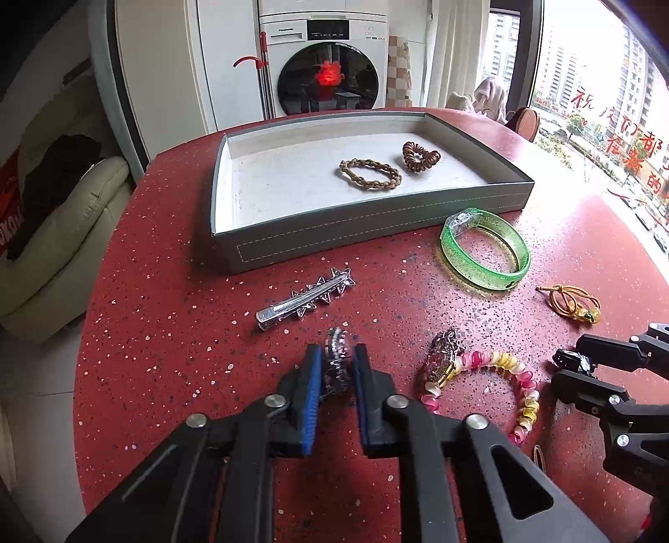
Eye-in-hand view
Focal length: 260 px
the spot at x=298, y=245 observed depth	16.4 centimetres
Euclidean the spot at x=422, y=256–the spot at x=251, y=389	13.8 centimetres
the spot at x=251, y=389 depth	12.0 centimetres
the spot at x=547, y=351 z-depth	12.3 centimetres
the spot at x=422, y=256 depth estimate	17.3 centimetres
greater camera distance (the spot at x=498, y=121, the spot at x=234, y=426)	the spot at x=498, y=121
